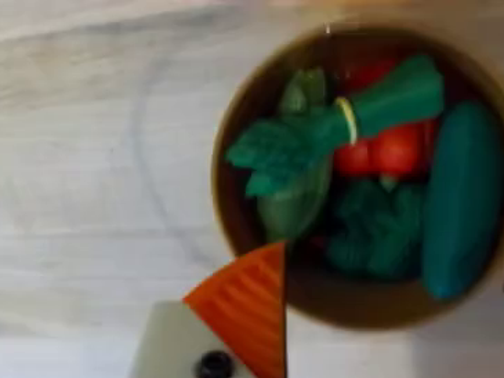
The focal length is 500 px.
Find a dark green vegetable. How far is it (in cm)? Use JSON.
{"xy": [464, 193], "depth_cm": 21.4}
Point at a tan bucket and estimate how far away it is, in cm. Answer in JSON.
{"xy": [369, 174], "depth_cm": 24.9}
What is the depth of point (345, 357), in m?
0.357
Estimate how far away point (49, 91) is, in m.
0.343
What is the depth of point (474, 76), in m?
0.210
